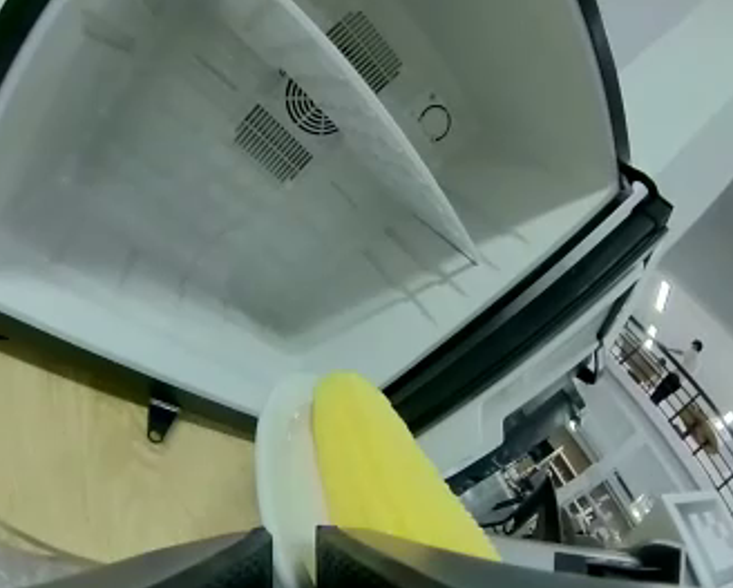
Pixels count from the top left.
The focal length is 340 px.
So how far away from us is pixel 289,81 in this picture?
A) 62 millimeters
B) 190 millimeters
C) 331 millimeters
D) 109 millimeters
C
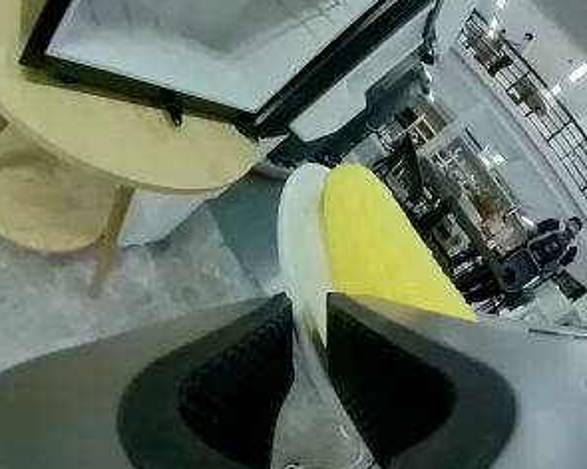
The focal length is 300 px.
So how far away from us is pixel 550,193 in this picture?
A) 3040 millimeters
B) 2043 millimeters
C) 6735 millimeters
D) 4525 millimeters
D
